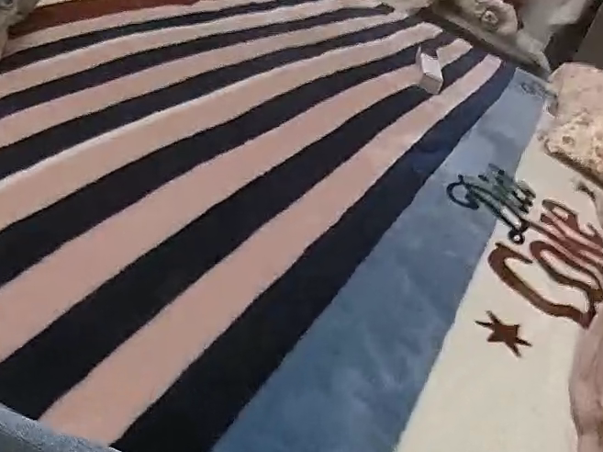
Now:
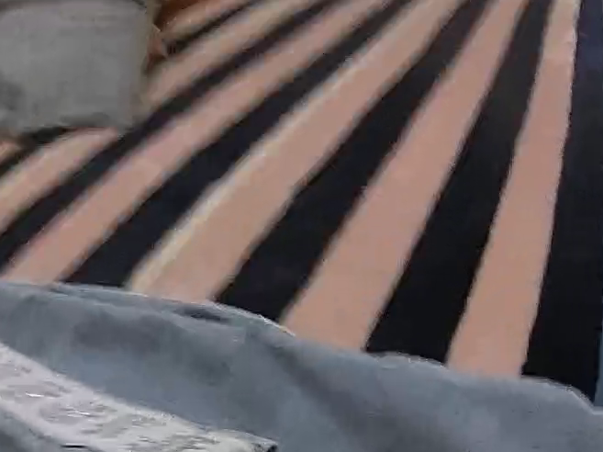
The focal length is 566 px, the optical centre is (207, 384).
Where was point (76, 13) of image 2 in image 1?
out of view
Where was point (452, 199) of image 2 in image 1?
[147, 267]
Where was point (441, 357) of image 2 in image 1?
[36, 414]
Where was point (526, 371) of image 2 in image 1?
[114, 448]
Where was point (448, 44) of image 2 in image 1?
[268, 115]
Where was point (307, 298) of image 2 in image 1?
out of view
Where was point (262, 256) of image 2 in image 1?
out of view
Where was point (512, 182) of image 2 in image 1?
[225, 262]
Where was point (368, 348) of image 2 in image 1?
out of view
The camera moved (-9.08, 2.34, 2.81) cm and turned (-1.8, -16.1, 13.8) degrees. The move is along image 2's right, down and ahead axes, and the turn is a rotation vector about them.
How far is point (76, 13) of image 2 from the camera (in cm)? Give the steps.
Same point in image 1: out of view, so can't triangulate
Depth by eye ~ 36.1 cm
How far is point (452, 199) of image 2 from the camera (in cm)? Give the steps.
Same point in image 1: (147, 267)
Lens distortion: too large to triangulate
Depth by eye ~ 25.8 cm
